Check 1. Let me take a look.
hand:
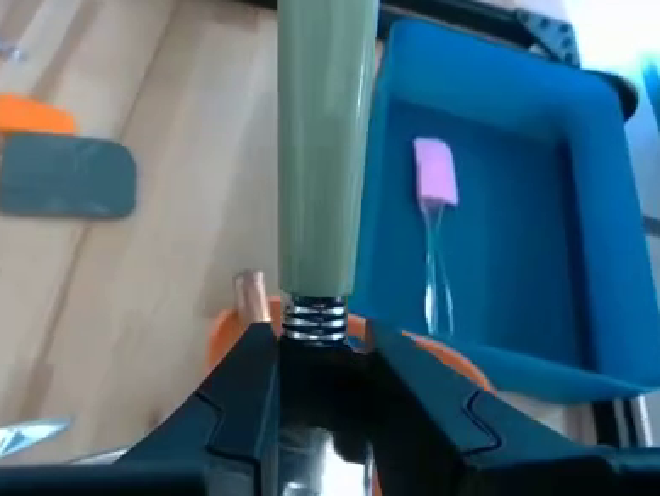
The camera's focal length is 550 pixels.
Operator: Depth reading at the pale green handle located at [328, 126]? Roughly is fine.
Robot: 8cm.
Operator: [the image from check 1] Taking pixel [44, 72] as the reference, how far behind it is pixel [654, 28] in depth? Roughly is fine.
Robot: 202cm.
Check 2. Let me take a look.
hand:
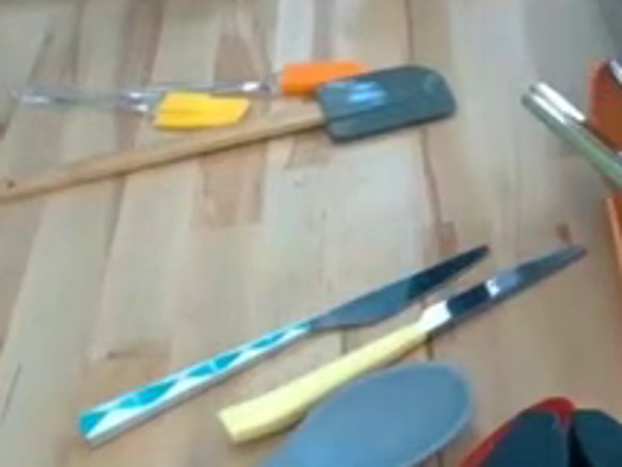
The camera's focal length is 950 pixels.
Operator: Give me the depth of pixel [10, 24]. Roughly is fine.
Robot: 80cm.
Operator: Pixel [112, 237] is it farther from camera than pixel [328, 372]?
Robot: Yes.
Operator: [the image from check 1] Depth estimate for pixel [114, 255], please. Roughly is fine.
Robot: 34cm.
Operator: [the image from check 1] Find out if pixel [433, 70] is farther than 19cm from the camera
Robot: Yes.
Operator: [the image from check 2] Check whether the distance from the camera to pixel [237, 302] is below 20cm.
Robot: No.
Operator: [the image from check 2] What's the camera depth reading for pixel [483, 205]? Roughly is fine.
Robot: 56cm.
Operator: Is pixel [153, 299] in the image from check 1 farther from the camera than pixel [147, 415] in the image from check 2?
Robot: No.
